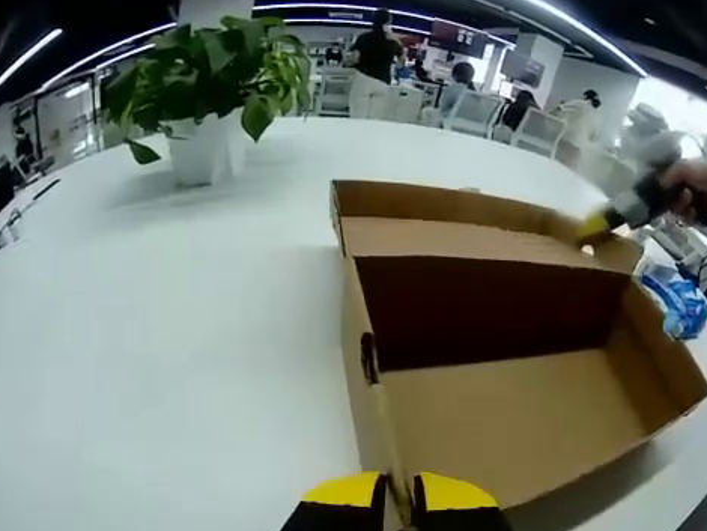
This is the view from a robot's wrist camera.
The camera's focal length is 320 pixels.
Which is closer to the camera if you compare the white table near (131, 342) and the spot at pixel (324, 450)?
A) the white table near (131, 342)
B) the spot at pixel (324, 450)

B

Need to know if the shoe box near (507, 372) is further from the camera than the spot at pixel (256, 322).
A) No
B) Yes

A

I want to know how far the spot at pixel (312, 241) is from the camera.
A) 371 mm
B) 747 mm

A

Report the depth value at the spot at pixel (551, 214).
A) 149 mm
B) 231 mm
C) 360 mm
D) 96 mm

C

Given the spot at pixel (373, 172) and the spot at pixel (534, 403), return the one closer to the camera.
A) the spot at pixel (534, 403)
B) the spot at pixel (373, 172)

A

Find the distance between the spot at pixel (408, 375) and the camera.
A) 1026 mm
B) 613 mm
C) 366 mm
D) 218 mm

D

